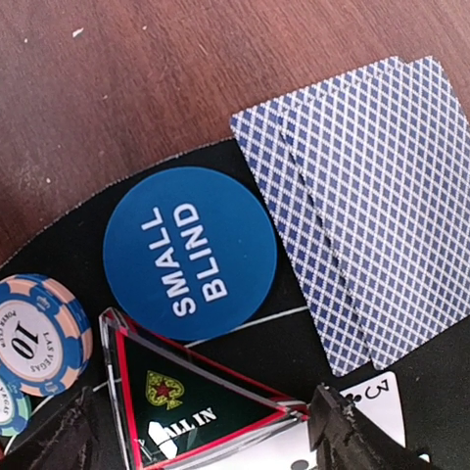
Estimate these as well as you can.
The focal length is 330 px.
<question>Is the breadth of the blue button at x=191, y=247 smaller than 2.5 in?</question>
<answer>yes</answer>
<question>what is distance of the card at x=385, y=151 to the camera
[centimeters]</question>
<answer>8.6 cm</answer>
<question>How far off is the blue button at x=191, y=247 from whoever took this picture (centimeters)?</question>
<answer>9.0 cm</answer>
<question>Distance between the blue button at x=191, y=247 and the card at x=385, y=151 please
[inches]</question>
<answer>2.5 in</answer>
